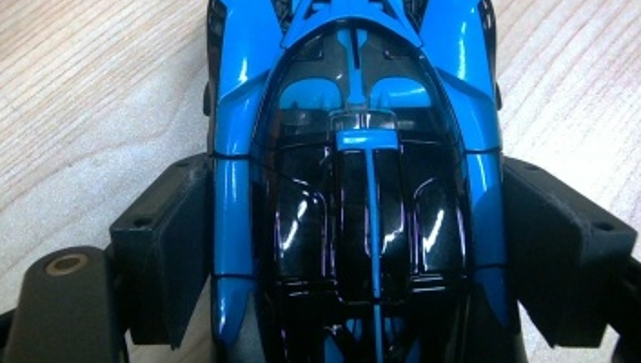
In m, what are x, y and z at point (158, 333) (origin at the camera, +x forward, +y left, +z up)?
(0.069, 0.028, -0.026)

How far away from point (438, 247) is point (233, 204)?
41 mm

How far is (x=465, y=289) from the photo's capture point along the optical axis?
0.076 meters

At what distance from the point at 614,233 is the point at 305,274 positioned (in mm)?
51

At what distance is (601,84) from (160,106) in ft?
0.419

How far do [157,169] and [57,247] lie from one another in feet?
0.107

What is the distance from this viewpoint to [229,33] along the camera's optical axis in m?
0.082

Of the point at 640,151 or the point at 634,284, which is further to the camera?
the point at 640,151

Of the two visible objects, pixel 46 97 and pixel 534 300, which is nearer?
pixel 534 300

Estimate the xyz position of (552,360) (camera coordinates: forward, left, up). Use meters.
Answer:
(0.104, -0.060, -0.046)

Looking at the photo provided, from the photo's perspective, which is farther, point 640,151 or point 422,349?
point 640,151

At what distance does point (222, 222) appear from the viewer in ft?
0.259

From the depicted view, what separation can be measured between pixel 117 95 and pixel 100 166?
2.1cm

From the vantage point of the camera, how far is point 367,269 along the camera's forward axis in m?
0.073

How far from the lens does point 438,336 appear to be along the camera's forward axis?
7.4 centimetres

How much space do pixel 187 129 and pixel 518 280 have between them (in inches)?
3.49

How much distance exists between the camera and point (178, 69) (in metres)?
0.111

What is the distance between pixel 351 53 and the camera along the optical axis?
80mm

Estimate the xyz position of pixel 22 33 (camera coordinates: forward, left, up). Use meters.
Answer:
(0.111, 0.087, 0.043)

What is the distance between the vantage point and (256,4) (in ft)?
0.273

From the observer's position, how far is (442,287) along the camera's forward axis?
7.5 cm
